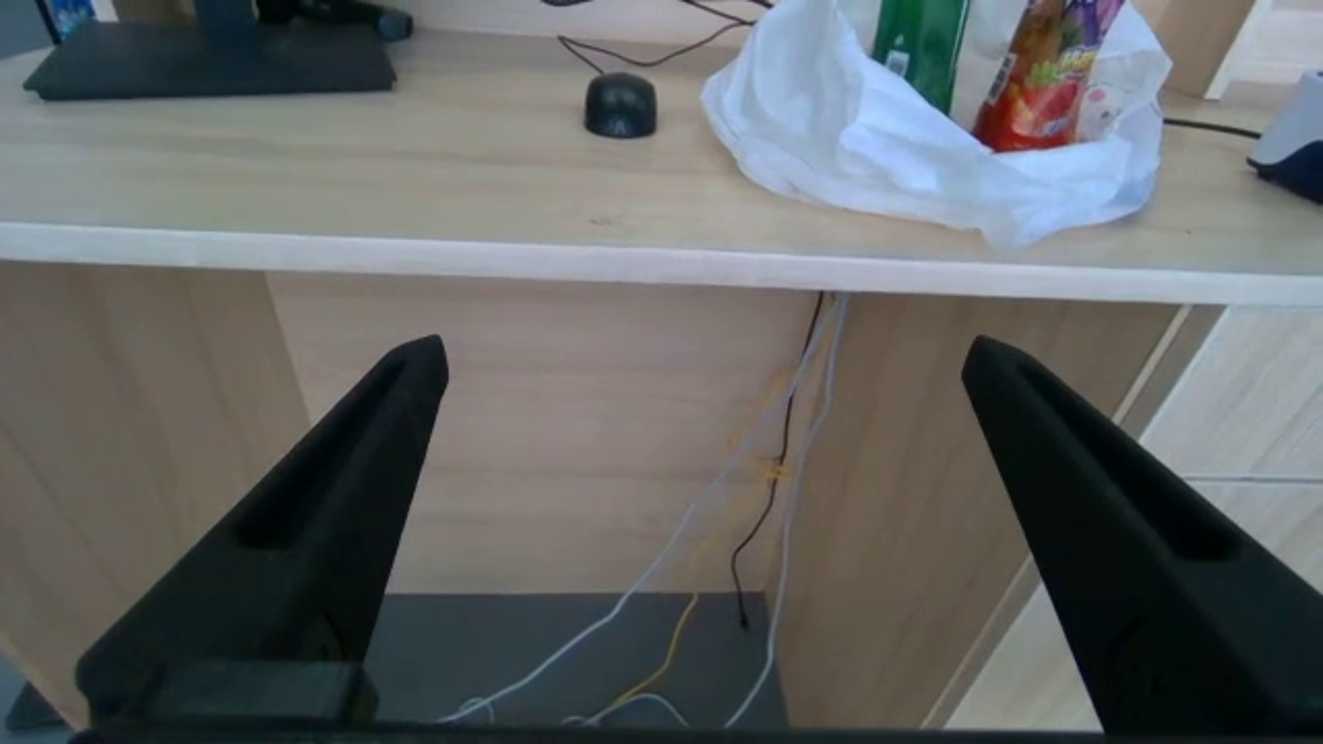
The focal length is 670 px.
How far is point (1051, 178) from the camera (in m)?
0.315
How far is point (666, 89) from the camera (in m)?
0.558
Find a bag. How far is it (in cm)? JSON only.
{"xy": [815, 125], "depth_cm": 35.8}
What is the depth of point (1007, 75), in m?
0.453
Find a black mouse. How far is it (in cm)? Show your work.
Position in the image: (623, 94)
Opposite edges: (586, 105), (656, 105)
Size in the image = 656 - 586 = 70 px
Actual size: about 4.8 cm
Depth = focal length * actual size / size in the image = 670 * 4.8 / 70 = 45.9 cm
